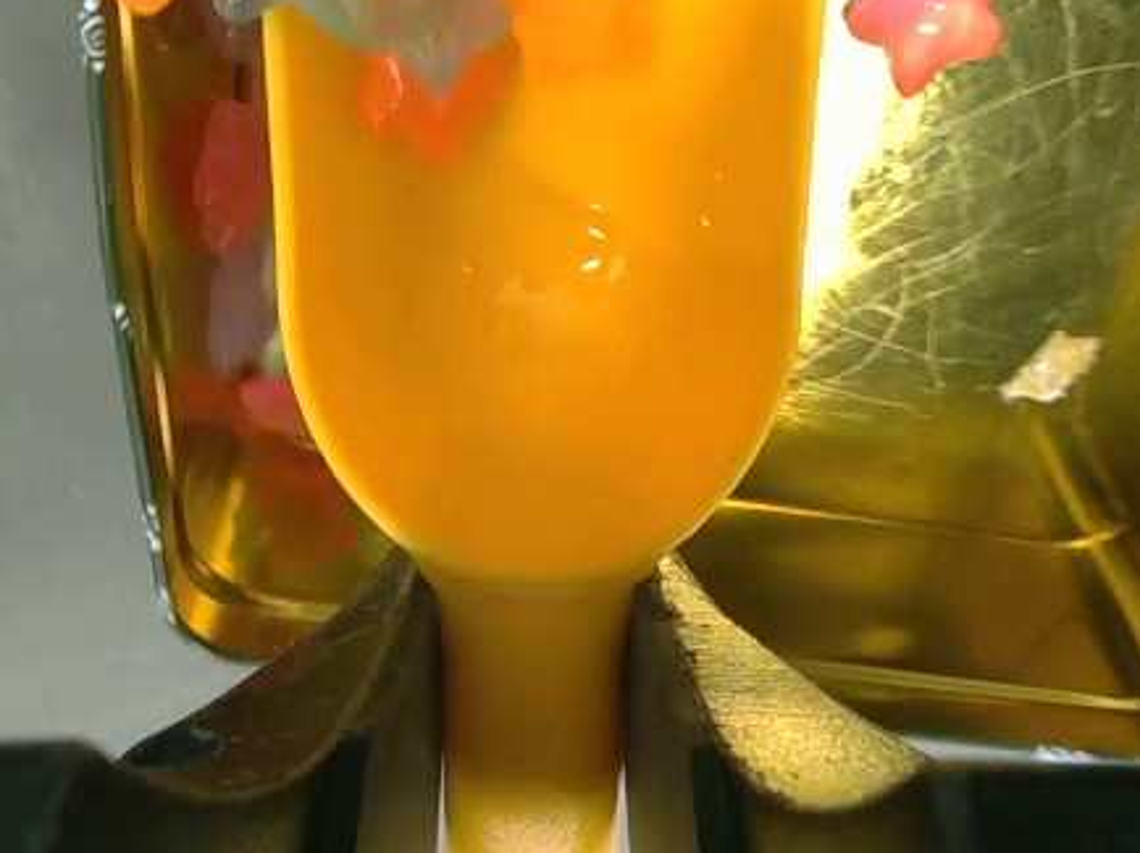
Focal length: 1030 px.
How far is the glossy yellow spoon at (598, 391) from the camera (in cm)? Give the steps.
Real size ≈ 5.4 cm
Edge pixels: (294, 374), (774, 401)
Size in pixels = √((774 − 294)² + (401 − 374)²) = 481 px
Depth = focal length × real size ÷ size in pixels = 1030 × 5.4 ÷ 481 = 11.6 cm
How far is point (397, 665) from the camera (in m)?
0.10
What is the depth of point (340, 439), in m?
0.11
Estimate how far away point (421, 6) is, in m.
0.10
